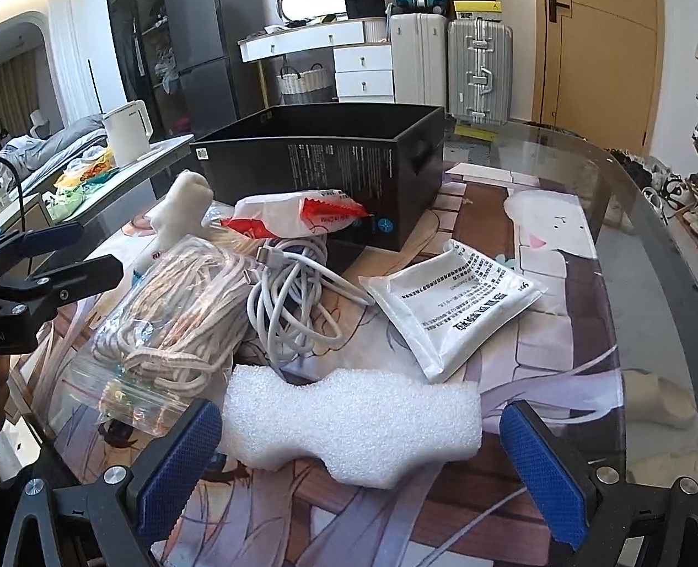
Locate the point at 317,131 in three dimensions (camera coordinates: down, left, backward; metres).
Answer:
(-0.150, 0.031, -0.311)

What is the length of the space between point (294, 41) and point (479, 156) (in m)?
1.89

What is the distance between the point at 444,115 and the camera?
249 millimetres

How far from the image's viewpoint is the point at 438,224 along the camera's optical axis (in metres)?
0.24

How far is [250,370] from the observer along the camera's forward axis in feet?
0.43

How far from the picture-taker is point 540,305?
170 mm

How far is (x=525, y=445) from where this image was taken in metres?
0.08

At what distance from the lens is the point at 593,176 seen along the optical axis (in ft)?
1.09

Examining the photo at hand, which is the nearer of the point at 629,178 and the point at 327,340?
the point at 327,340

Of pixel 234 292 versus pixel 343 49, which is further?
pixel 343 49

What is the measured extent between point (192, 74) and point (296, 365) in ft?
8.64

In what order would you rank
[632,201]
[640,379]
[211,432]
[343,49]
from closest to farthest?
[211,432] < [640,379] < [632,201] < [343,49]

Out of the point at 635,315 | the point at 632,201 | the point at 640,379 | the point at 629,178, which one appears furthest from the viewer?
the point at 629,178

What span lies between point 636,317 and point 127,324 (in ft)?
0.91

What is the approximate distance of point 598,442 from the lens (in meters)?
0.10

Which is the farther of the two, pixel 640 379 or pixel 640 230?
pixel 640 230

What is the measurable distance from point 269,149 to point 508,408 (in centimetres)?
20.2

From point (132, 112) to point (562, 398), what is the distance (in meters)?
1.33

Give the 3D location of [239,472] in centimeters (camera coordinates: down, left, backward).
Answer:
(7.5, 4.5, -11.5)

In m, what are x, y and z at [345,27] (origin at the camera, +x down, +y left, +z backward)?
(-1.453, 0.037, -1.514)

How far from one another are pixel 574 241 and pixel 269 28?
2197 millimetres

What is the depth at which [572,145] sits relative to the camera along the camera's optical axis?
45.9 centimetres

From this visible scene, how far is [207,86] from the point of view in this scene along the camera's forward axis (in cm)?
197.3
